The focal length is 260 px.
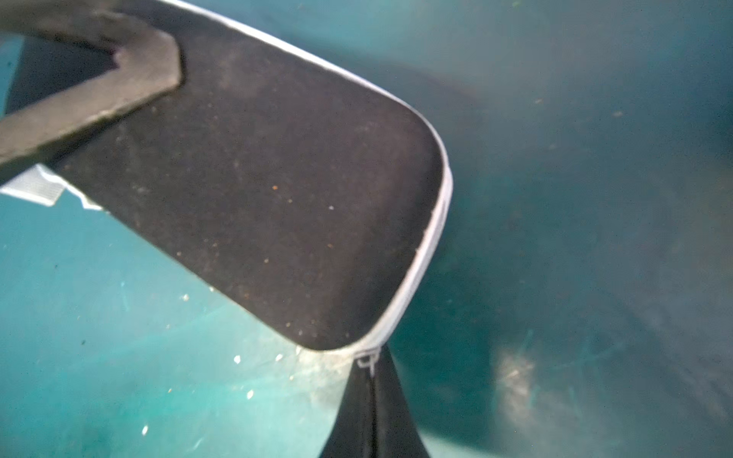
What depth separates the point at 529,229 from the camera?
97mm

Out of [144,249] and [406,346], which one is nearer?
[406,346]

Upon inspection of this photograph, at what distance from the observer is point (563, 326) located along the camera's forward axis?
9.4 cm

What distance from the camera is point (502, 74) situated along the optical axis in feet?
0.331

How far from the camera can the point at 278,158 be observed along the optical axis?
0.091 metres

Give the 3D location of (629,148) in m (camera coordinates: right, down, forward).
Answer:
(0.094, -0.024, 0.091)

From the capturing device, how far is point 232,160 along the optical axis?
9.1 centimetres

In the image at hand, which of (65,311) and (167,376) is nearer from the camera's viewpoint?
(167,376)

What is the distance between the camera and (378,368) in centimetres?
8.2

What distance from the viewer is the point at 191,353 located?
0.134 meters

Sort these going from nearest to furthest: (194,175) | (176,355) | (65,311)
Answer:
(194,175) < (176,355) < (65,311)

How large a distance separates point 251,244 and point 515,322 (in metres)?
0.100

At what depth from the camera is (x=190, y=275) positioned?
13.5 cm

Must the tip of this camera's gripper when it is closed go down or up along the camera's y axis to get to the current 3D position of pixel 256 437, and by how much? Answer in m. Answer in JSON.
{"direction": "down", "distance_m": 0.046}

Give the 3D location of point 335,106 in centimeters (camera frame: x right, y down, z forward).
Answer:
(-1.1, -4.0, 9.5)

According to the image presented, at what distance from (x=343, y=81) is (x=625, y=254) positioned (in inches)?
4.61

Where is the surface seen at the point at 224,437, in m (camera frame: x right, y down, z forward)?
(-0.070, 0.100, 0.128)

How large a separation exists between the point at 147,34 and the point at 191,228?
0.262 feet

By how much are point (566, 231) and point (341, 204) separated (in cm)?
8.3

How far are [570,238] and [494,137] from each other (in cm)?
4.5

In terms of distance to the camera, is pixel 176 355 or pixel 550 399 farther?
pixel 176 355

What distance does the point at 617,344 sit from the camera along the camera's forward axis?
0.090m

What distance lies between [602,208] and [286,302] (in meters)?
0.114

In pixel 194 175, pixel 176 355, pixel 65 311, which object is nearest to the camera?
pixel 194 175

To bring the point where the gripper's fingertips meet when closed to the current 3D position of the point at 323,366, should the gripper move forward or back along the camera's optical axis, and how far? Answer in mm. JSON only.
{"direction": "forward", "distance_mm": 21}

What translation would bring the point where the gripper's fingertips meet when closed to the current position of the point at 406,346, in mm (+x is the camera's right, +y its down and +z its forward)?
(17, -2, 12)

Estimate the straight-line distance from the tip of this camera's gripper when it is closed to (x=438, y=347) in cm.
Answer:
3.1
